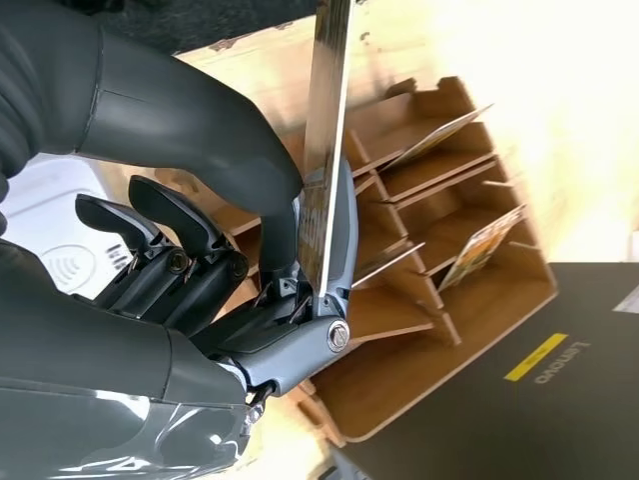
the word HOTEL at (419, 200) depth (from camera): no word HOTEL in view
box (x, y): (441, 251)
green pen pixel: not in this picture
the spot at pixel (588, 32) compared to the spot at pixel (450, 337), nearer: the spot at pixel (450, 337)
